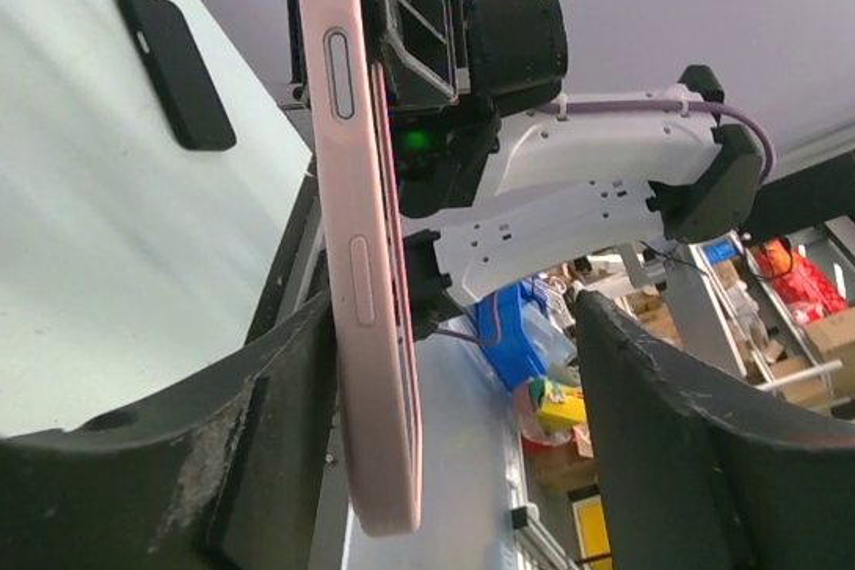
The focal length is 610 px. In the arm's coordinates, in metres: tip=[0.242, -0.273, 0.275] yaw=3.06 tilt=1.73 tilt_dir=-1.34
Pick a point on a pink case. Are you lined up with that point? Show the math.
Pink case: at (378, 393)
Spot straight below the gripper: left of the picture
Gap right in the picture ≈ -0.008 m (as if seen from straight overhead; perspective puts the point's pixel right of the landing spot)
Gap up in the picture ≈ -0.032 m
Picture right, in the arm's axes = (cos(yaw), sin(yaw)) = (cos(3.06), sin(3.06)) = (-0.997, 0.082)
Picture up, in the arm's axes = (-sin(yaw), cos(yaw)) = (-0.082, -0.997)
Move = gap right × picture right + gap up × picture up = -0.008 × (-0.997, 0.082) + (-0.032) × (-0.082, -0.997) = (0.011, 0.031) m
Goal = tip + move = (0.242, -0.273) + (0.011, 0.031) = (0.253, -0.242) m
Distance to move = √(0.011² + 0.031²) = 0.033 m
Lined up (within 0.02 m)? 0.033 ≥ 0.02, so no
